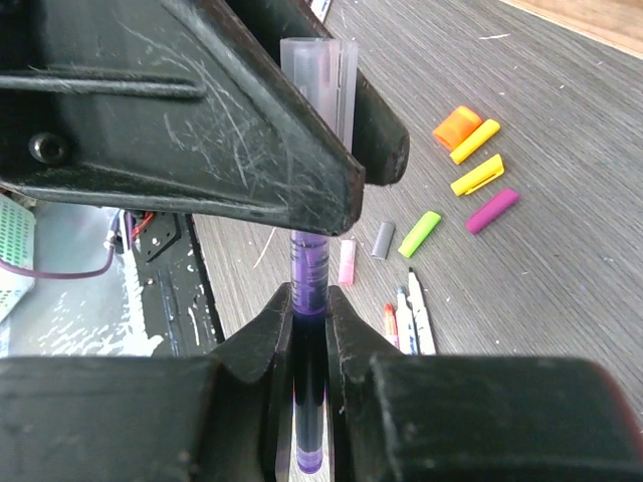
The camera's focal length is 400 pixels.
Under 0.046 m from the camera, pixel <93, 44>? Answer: No.
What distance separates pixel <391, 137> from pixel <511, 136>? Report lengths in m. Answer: 0.263
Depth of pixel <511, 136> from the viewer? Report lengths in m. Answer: 0.305
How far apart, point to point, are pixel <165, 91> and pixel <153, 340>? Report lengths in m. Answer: 0.453
